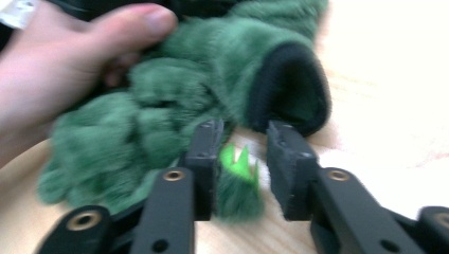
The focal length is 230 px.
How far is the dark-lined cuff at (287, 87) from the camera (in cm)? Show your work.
Actual size ≈ 3.1 cm
Opposite edges: (252, 85), (328, 91)
Apparent size = √((328 − 252)² + (91 − 85)²) = 76 px
Depth = focal length × actual size ÷ apparent size = 230 × 3.1 ÷ 76 = 9.4 cm
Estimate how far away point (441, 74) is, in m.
0.114
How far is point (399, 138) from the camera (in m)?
0.109
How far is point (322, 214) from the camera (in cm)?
6.4
